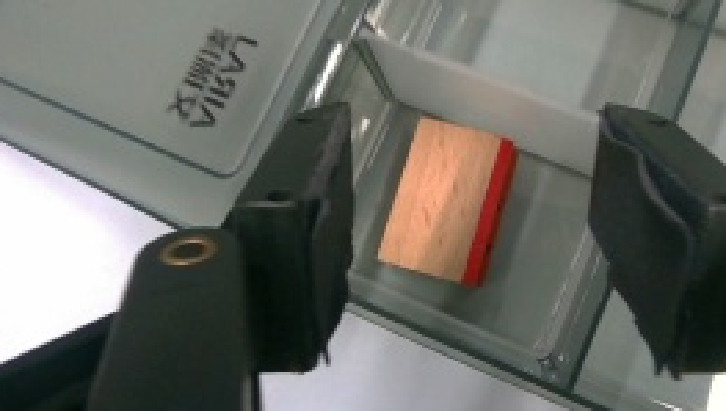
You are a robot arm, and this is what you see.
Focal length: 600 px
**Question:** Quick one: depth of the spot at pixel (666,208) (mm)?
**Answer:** ~78 millimetres

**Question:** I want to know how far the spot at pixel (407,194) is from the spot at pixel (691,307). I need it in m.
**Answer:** ~0.074 metres

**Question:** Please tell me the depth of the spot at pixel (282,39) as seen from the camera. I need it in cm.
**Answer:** ~15.3 centimetres

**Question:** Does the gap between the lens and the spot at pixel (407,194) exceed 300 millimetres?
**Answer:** No

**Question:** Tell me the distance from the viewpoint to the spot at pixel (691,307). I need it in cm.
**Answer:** ~7.5 centimetres

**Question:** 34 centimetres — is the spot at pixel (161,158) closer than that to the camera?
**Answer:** Yes

